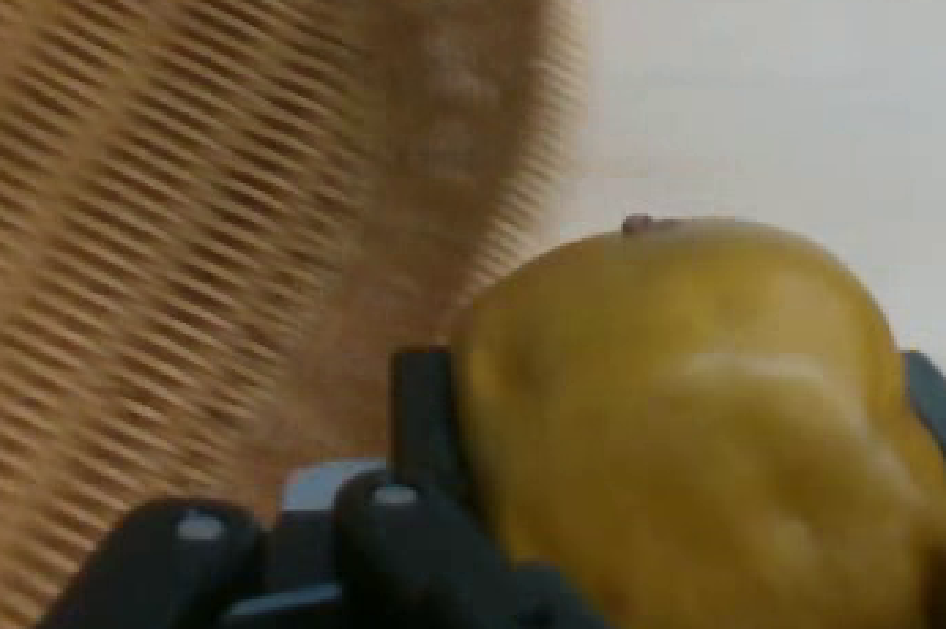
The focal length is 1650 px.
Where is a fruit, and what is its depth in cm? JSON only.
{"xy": [709, 452], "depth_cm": 14.7}
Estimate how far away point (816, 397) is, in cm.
14.8
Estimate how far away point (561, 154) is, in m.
0.32
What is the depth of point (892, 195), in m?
0.39
